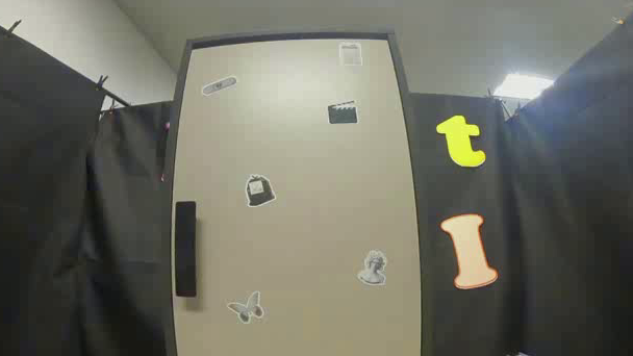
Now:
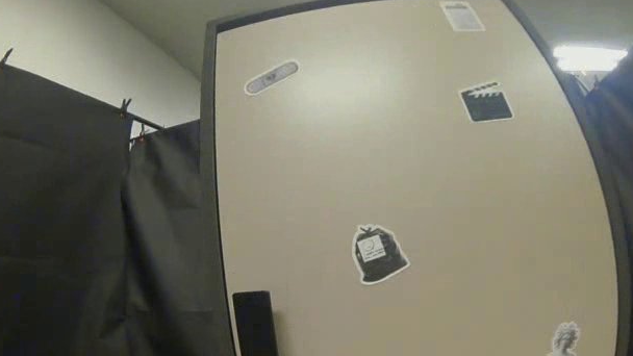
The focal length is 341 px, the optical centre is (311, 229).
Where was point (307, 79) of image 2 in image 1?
[242, 89]
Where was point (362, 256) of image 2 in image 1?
[250, 191]
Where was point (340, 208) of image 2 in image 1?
[243, 165]
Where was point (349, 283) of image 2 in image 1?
[241, 206]
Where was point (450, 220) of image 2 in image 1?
[302, 176]
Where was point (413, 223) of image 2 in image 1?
[281, 176]
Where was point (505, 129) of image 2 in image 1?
[350, 133]
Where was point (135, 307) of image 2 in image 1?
[86, 255]
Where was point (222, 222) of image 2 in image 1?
[176, 167]
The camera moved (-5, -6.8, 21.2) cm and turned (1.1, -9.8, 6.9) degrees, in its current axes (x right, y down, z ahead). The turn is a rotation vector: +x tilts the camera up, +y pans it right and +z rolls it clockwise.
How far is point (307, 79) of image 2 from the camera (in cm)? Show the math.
Same point in image 1: (242, 89)
Lens distortion: too large to triangulate
Estimated depth ~ 29.5 cm
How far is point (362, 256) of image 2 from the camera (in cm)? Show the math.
Same point in image 1: (250, 191)
Lens distortion: too large to triangulate
Estimated depth ~ 26.0 cm
